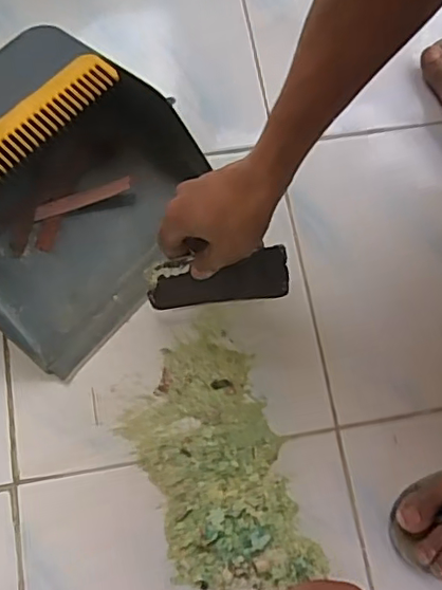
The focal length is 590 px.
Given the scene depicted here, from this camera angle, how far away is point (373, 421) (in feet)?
1.888

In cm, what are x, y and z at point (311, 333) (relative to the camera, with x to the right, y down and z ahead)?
(8.9, 3.7, 58.7)

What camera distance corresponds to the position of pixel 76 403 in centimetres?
56.7

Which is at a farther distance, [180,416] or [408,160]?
[408,160]

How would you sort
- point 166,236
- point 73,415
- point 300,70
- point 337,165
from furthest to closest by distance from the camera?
point 337,165, point 73,415, point 166,236, point 300,70

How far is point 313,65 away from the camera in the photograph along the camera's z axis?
385 mm

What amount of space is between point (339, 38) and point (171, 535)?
0.431 meters

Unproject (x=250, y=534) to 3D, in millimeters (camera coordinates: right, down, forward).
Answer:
(26, 215, 541)

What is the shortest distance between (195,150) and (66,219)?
14.7cm

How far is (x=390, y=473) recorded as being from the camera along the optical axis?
567 millimetres

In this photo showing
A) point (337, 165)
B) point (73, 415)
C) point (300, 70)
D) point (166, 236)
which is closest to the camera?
point (300, 70)

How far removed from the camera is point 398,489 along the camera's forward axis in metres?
0.563

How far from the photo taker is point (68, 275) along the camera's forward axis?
23.05 inches

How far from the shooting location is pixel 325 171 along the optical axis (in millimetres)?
639

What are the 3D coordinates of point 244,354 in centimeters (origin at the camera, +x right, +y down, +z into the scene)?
(2.3, 5.8, 58.3)

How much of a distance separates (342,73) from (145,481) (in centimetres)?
38.8

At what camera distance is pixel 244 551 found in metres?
0.536

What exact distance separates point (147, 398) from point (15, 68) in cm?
34.8

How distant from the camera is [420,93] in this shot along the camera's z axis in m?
0.648

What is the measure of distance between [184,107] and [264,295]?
0.239 m

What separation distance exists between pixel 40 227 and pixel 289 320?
26.5cm

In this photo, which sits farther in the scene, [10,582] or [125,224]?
[125,224]

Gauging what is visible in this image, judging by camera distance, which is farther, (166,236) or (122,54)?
(122,54)
